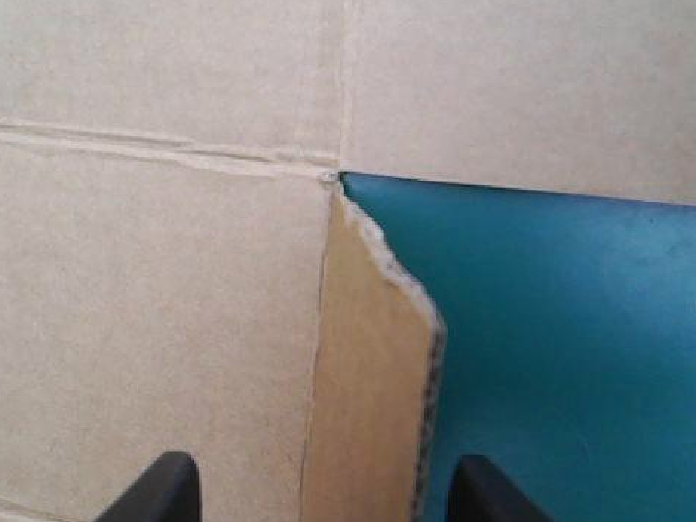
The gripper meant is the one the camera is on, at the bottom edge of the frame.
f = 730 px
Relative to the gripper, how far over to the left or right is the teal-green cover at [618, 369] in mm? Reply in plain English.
The horizontal offset in the image from the tool tip to the teal-green cover is 62 millimeters to the right.
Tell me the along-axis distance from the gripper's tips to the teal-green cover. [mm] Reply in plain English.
The gripper's remaining advance to be level with the teal-green cover is 36 millimeters.
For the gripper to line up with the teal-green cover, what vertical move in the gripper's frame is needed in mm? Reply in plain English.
According to the wrist camera, the teal-green cover sits relative to the claw's center line at 8 millimeters up.
